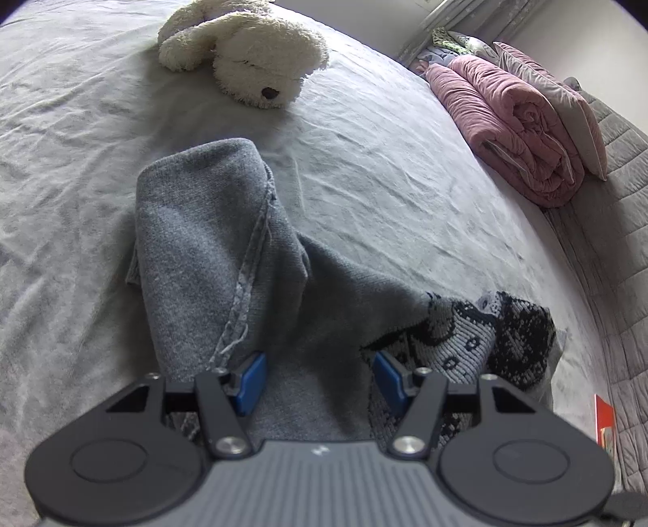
Along the viewing direction, how far away is the spot at <139, 357> in centimeters? Leave out the unit.
=> 13.5
Along the viewing direction, how far away is the spot at <150, 330> in centimeters? Leave out the unit.
=> 13.2
Along the viewing direction, how far away is the spot at <158, 333> in centimeters? Leave out the unit.
=> 12.9
